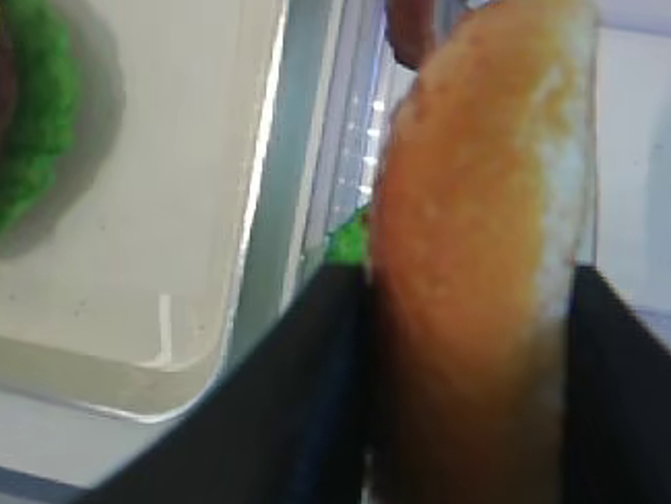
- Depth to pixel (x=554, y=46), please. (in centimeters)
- 11.1 cm
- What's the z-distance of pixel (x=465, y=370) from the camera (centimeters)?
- 10.4 cm
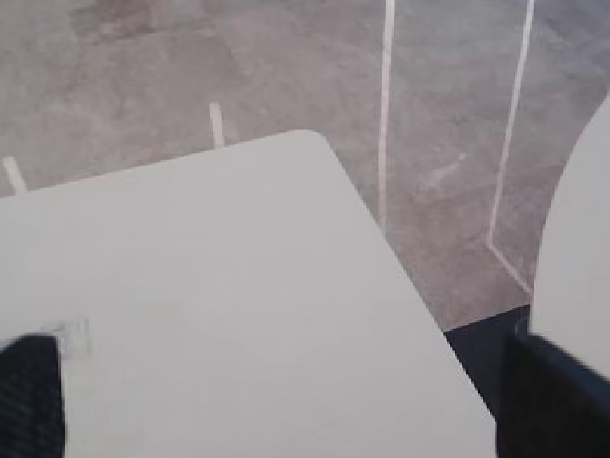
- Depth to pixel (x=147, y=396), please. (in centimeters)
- 54.8 cm
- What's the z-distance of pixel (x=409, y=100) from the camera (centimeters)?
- 235.7 cm
